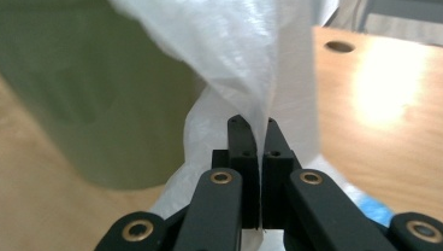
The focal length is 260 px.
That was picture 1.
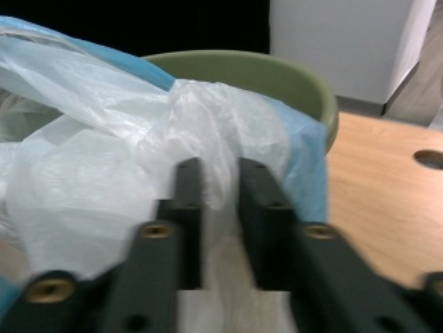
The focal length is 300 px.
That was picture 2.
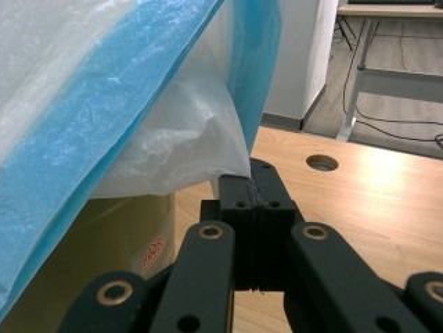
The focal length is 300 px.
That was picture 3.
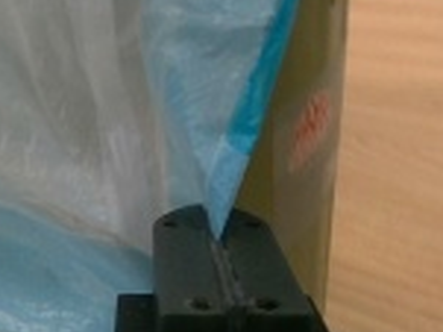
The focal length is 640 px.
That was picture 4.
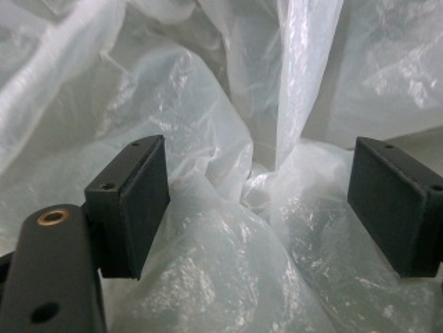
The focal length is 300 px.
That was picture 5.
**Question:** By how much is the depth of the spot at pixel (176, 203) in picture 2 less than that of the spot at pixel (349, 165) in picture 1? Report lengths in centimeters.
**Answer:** 18.2 centimetres

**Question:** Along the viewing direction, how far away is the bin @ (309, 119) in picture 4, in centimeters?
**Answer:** 15.5 centimetres

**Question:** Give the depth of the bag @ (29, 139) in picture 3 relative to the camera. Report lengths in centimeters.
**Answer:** 8.4 centimetres

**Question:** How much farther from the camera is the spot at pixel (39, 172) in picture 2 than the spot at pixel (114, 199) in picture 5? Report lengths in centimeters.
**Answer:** 6.1 centimetres

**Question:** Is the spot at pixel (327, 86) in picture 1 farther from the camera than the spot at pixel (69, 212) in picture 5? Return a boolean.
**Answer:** true

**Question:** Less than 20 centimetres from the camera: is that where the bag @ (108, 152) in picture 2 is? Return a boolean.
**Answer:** true

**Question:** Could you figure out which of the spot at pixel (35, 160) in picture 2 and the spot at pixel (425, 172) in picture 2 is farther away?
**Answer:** the spot at pixel (425, 172) in picture 2

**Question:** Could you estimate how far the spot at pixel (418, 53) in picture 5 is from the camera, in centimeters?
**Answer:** 12.2 centimetres

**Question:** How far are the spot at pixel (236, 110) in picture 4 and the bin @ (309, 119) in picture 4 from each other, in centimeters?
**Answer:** 4.0 centimetres

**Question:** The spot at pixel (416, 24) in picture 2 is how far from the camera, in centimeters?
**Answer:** 170.5 centimetres

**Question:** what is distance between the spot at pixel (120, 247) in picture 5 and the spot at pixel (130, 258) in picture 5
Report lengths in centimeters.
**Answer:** 0.4 centimetres

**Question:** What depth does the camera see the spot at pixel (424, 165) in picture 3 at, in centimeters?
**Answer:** 47.0 centimetres

